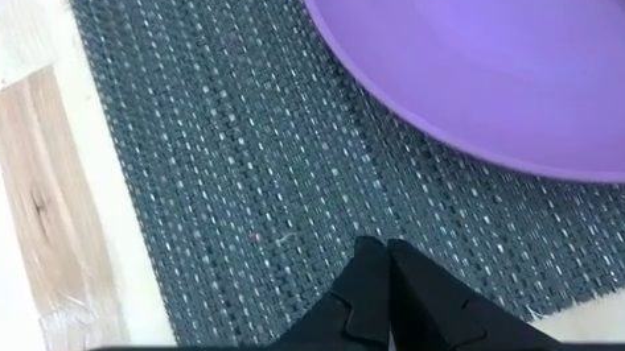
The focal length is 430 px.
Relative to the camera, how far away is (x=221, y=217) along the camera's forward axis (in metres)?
0.168

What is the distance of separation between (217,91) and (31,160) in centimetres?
9.0

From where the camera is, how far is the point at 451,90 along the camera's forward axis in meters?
0.140

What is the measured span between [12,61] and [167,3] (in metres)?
0.078

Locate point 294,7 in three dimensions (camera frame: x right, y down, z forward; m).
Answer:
(-0.007, -0.066, 0.171)

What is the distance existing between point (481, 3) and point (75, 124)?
170 mm

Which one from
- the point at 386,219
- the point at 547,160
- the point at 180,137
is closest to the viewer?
the point at 547,160

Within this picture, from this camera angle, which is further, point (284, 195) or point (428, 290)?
point (284, 195)

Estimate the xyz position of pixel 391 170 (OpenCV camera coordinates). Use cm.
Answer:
(2.9, -0.2, 15.3)

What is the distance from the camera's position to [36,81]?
7.84 inches

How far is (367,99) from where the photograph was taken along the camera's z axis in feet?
0.520

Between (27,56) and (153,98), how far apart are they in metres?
0.069

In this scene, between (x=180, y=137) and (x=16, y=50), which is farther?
(x=16, y=50)

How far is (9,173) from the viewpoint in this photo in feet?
0.645

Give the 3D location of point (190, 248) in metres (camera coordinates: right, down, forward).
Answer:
(-0.047, 0.029, 0.170)

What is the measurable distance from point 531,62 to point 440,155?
1.70 inches

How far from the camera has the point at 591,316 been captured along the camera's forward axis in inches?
5.16

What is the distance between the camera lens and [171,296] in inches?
6.70

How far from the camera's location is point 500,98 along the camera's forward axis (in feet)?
0.450

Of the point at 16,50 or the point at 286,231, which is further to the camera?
the point at 16,50

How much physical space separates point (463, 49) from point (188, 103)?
10.8cm

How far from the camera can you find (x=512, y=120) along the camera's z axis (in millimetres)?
133

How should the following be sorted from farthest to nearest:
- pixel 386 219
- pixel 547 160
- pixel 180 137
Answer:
pixel 180 137 → pixel 386 219 → pixel 547 160
